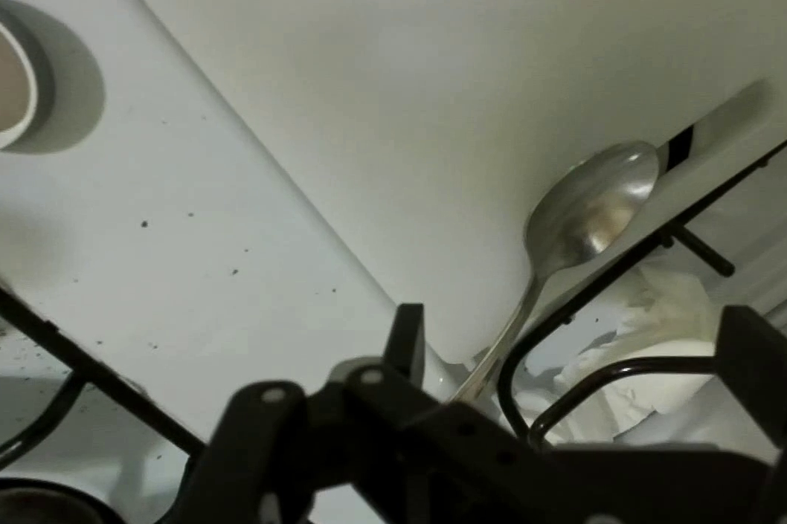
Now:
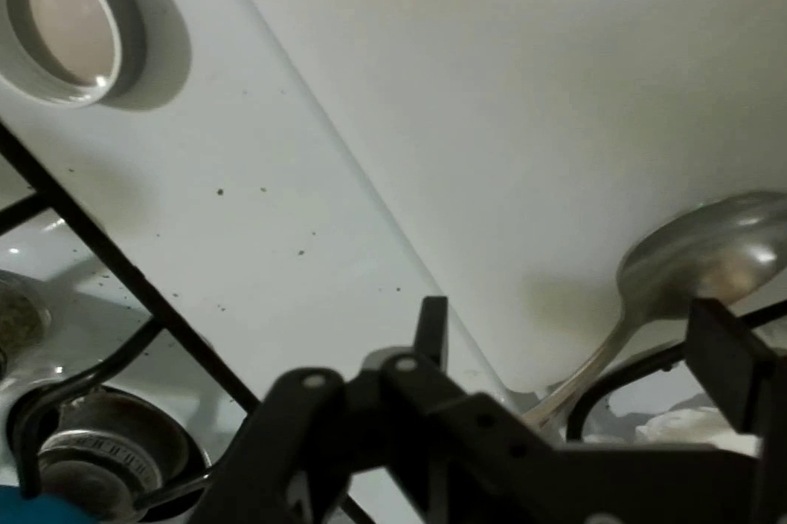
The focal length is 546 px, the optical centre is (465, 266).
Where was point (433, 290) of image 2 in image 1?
[371, 286]
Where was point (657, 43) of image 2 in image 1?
[520, 45]
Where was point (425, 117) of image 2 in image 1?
[342, 125]
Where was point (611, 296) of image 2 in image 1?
[520, 258]
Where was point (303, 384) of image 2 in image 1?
on the gripper
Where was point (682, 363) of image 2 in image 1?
[580, 313]
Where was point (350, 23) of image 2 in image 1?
[265, 48]
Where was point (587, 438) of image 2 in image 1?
[519, 401]
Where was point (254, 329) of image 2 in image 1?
[190, 362]
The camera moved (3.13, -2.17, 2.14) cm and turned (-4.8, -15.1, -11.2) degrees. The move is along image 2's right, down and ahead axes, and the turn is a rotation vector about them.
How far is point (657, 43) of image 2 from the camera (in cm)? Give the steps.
Same point in image 1: (520, 45)
Lens distortion: small
With the camera's turn undone = (520, 45) rotated by (4.8, 15.1, 11.2) degrees = (731, 2)
Disparity in x = 731 − 657 = 74 px
Pixels from centre = 731 − 465 = 266 px
Depth = (focal length × move right − pixels from centre × move ahead) / disparity = (546 × 3.13 − 266 × 2.14) / 74 = (1708.98 − 569.24) / 74 = 1139.74 / 74 = 15.4 cm
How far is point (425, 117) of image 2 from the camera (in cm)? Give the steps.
Same point in image 1: (342, 125)
Lens distortion: small
With the camera's turn undone = (342, 125) rotated by (4.8, 15.1, 11.2) degrees = (520, 70)
Disparity in x = 520 − 425 = 95 px
Pixels from centre = 520 − 465 = 55 px
Depth = (focal length × move right − pixels from centre × move ahead) / disparity = (546 × 3.13 − 55 × 2.14) / 95 = (1708.98 − 117.7) / 95 = 1591.28 / 95 = 16.8 cm
